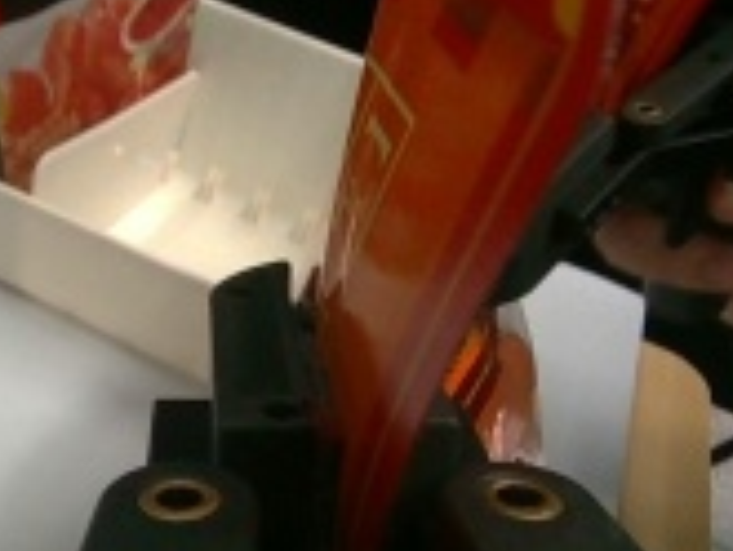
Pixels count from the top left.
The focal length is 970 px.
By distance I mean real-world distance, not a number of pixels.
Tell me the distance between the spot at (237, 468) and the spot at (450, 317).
about 24 mm
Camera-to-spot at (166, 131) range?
about 430 mm
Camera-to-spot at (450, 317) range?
about 67 mm
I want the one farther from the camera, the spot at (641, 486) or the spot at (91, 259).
the spot at (641, 486)
